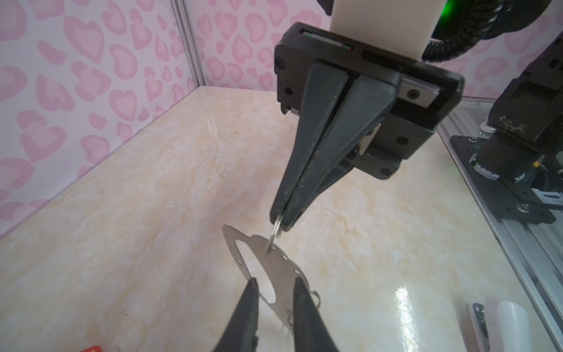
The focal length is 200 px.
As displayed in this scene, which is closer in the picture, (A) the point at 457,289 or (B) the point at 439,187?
(A) the point at 457,289

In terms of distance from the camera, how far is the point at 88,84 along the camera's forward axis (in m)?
0.41

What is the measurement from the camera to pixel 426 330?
20.7 cm

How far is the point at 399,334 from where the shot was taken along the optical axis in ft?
0.68

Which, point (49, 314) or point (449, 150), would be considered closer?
point (49, 314)

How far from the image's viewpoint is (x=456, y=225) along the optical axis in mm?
289

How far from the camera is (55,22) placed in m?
0.35

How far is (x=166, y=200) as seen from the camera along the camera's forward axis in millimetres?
342

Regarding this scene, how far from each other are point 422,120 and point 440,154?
0.39 metres

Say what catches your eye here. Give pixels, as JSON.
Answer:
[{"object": "keyring", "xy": [281, 276]}]

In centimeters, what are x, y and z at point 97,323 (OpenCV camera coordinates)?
(-19.8, 15.6, 22.1)

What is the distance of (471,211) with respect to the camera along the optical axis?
0.30m

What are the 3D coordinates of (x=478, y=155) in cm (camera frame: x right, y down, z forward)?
(36.4, -3.4, 35.0)

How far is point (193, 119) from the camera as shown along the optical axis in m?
0.53

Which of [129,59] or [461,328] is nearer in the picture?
[461,328]

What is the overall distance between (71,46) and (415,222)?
674 mm

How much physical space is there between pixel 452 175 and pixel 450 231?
0.13 metres

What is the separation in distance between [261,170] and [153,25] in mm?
501
